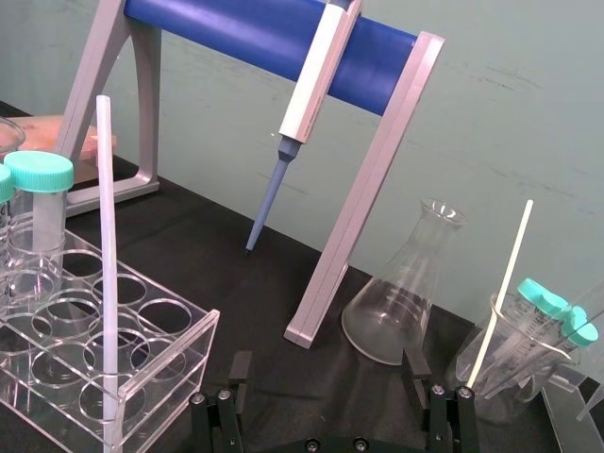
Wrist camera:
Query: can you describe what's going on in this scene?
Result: it's a lab-style setup on a black surface against a pale grey-green wall. there's a clear rack on the left with a capped tube and a pale stick, a stand holding up a pipette, and some glassware on the right. the dark gripper parts show at the bottom edge.
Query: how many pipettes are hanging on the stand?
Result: just one
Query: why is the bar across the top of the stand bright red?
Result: it's actually blue, not red.
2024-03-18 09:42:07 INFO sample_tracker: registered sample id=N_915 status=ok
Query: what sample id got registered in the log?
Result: N_915
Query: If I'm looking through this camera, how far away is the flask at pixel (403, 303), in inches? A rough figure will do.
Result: Approx. 13 inches.
